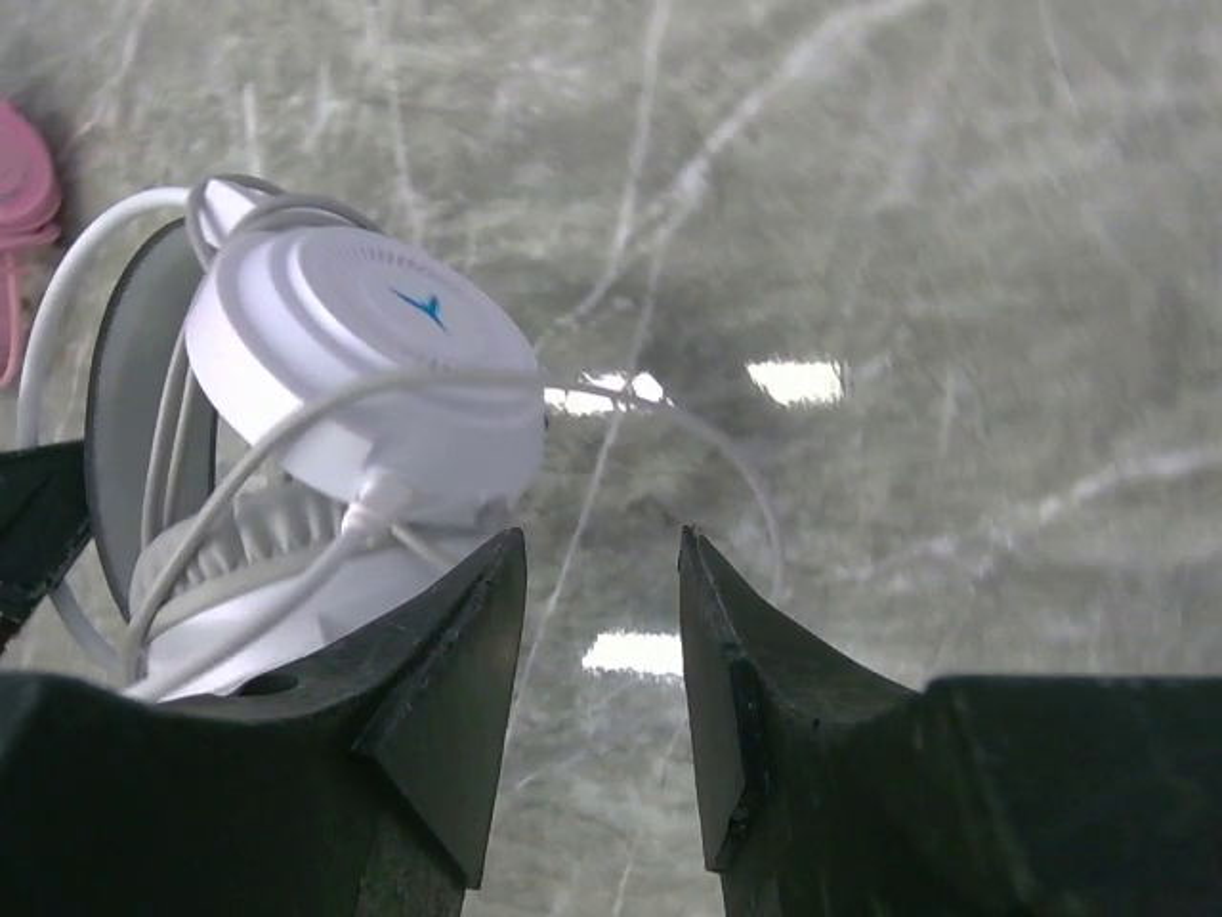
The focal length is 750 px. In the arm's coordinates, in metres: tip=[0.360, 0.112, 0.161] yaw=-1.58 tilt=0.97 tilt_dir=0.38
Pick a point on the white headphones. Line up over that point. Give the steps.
White headphones: pixel (358, 362)
Spot straight below the gripper: (813, 501)
Gap right in the image ≈ -0.061 m
Gap up in the image ≈ 0.040 m
Image right, in the arm's axes = (cos(yaw), sin(yaw)) = (cos(-1.58), sin(-1.58)) = (-0.009, -1.000)
Image up, in the arm's axes = (-sin(yaw), cos(yaw)) = (1.000, -0.009)
Move = gap right × image right + gap up × image up = -0.061 × (-0.009, -1.000) + 0.040 × (1.000, -0.009) = (0.041, 0.061) m
New position = tip + move = (0.360, 0.112) + (0.041, 0.061) = (0.401, 0.173) m
Length of the move = √(0.041² + 0.061²) = 0.073 m
Lined up already (within 0.02 m)? 0.073 ≥ 0.02, so no
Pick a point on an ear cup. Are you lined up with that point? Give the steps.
Ear cup: pixel (281, 524)
Spot straight below the gripper: (813, 501)
Gap right in the image ≈ -0.075 m
Gap up in the image ≈ 0.002 m
Image right, in the arm's axes = (cos(yaw), sin(yaw)) = (cos(-1.58), sin(-1.58)) = (-0.009, -1.000)
Image up, in the arm's axes = (-sin(yaw), cos(yaw)) = (1.000, -0.009)
Move = gap right × image right + gap up × image up = -0.075 × (-0.009, -1.000) + 0.002 × (1.000, -0.009) = (0.003, 0.075) m
New position = tip + move = (0.360, 0.112) + (0.003, 0.075) = (0.363, 0.187) m
Length of the move = √(0.003² + 0.075²) = 0.075 m
Lined up (within 0.02 m)? 0.075 ≥ 0.02, so no
